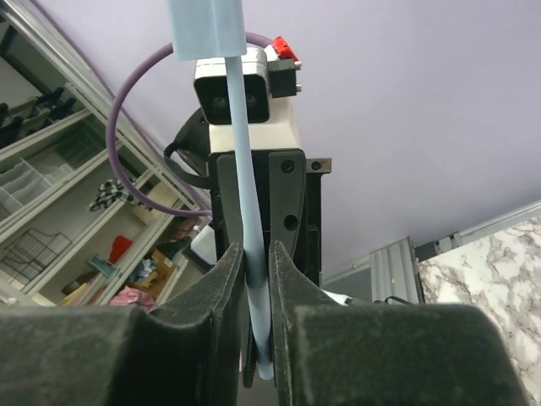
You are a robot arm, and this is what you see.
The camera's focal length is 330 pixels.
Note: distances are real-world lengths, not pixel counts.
Question: how far away is the spot at (x=450, y=231) from the spot at (x=407, y=42)
Answer: About 37.9 centimetres.

Question: As seen in the photo, which lies farther from the camera: the spot at (x=37, y=163) or the spot at (x=428, y=59)?
Answer: The spot at (x=37, y=163).

Question: Would you say the spot at (x=75, y=179) is behind the spot at (x=450, y=231), depth-wise, from the camera's view?
Answer: Yep.

Question: I need to know: is the spot at (x=407, y=42) over 40 centimetres from the camera?
Answer: Yep.

Question: i need the depth for the spot at (x=288, y=29)
Answer: About 52.3 centimetres.

Question: So how far away from us is the spot at (x=173, y=246) in this picture?
Answer: About 260.0 centimetres.

